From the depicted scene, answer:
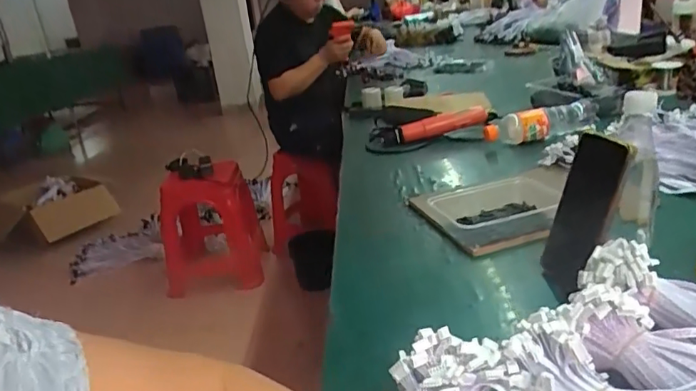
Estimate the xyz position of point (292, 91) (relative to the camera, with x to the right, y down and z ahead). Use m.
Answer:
(-0.262, -0.486, 2.474)

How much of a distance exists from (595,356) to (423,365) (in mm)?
152

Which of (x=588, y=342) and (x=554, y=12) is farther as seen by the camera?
(x=554, y=12)

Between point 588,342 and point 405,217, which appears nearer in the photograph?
point 588,342

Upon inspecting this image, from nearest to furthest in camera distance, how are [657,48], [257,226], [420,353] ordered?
[420,353] < [657,48] < [257,226]

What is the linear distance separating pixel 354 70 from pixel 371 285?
1.925 metres

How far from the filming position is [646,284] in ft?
1.559

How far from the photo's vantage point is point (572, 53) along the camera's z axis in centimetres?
126.5

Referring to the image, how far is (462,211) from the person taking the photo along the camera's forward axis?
761mm

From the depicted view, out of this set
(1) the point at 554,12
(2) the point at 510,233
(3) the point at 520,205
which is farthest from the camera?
(1) the point at 554,12

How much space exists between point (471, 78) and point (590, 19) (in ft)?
1.786

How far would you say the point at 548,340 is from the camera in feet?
1.341

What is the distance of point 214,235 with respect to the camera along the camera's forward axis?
100.28 inches

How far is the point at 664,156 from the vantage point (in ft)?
2.592

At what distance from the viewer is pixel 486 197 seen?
2.508 ft

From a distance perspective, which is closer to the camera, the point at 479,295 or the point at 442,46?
the point at 479,295

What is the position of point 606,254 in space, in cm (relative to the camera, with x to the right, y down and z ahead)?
(24.5, 5.6, 50.0)

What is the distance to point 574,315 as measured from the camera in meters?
0.446

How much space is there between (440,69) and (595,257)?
5.308ft

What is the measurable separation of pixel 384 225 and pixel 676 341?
16.34 inches

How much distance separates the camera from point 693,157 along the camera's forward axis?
0.827m

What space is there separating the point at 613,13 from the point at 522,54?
686 mm

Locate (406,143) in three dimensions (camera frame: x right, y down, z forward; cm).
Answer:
(12.9, -11.4, 116.8)
